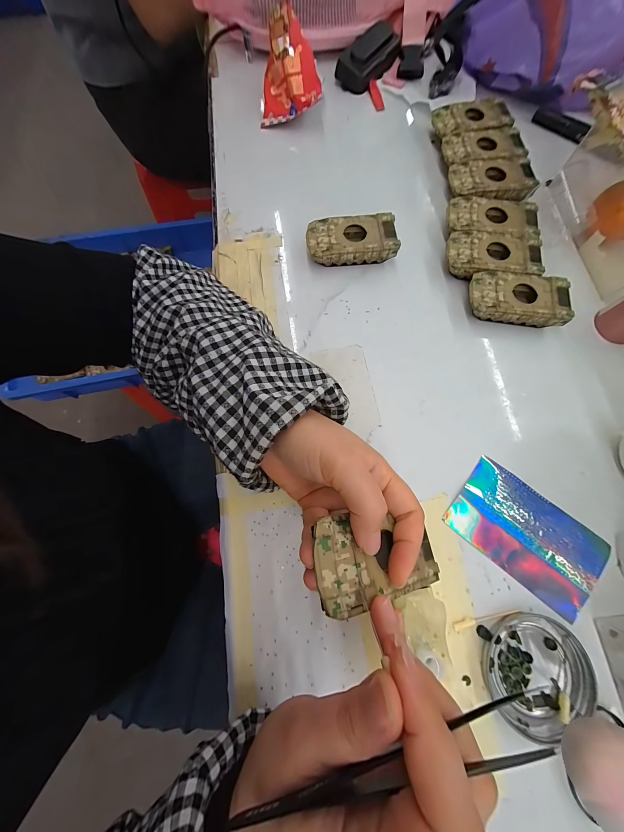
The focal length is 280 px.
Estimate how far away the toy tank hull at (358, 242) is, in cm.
31.2
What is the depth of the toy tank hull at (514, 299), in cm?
29.1
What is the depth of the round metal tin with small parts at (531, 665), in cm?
21.0
